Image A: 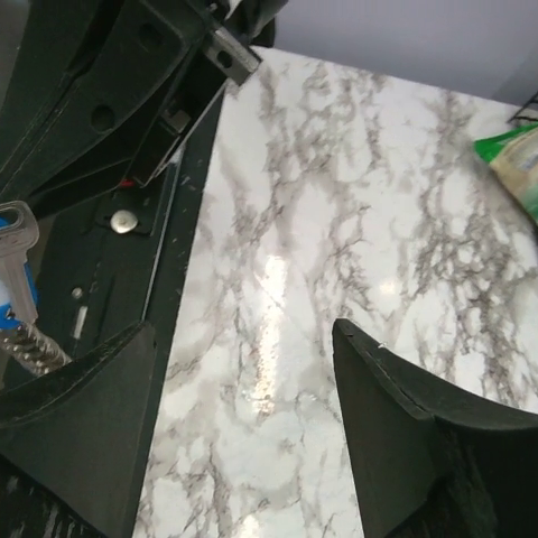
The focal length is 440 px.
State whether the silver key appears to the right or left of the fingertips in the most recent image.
left
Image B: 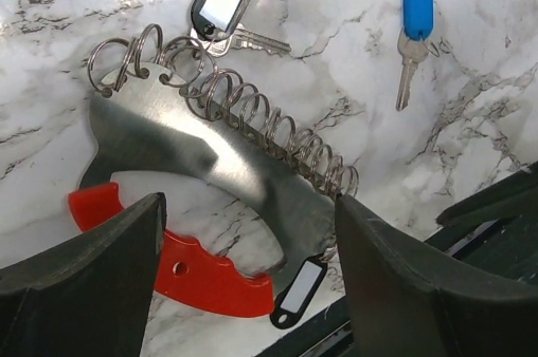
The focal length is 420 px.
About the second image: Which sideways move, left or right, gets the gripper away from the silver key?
left
